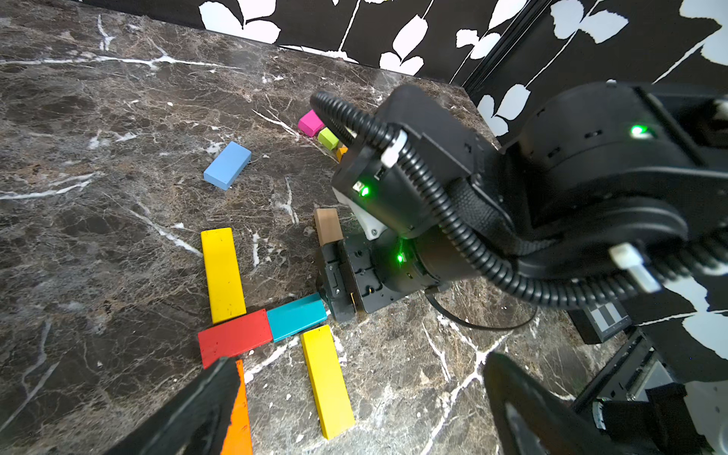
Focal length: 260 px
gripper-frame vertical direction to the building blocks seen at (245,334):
down
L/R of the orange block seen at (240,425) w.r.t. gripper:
left
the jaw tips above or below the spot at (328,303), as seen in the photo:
below
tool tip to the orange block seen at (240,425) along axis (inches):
2.2
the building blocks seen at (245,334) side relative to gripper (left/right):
left
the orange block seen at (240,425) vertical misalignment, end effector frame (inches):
5.9 down
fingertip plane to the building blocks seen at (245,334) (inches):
4.2
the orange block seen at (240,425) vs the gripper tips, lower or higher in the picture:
lower
